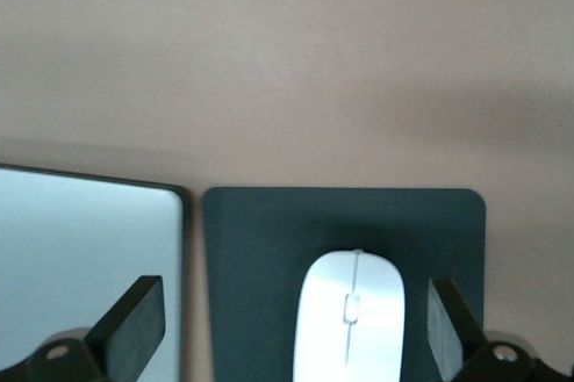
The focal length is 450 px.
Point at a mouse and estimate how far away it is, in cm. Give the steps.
Location: (352, 300)
Opposite edges: (296, 325), (403, 331)
Span in the image = sqrt((403 - 296)^2 + (331 - 325)^2) = 107 px
True span ≈ 5.8 cm
Distance from the camera = focal length * true span / span in the image = 450 * 5.8 / 107 = 24.4 cm
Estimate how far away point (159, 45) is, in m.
0.26
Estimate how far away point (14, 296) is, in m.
0.28
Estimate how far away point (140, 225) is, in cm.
26.4
